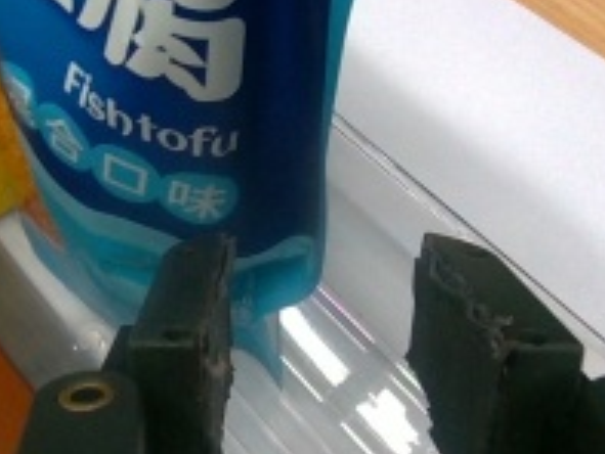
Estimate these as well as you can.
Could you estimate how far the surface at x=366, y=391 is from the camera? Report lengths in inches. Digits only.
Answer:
8.6
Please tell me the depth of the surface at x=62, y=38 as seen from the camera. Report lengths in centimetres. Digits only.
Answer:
11.8
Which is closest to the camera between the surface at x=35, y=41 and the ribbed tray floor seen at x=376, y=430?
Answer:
surface at x=35, y=41
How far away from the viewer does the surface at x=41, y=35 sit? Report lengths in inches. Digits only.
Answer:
4.8
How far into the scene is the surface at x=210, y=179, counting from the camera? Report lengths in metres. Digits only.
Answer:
0.122
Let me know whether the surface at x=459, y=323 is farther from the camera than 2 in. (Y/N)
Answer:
Y
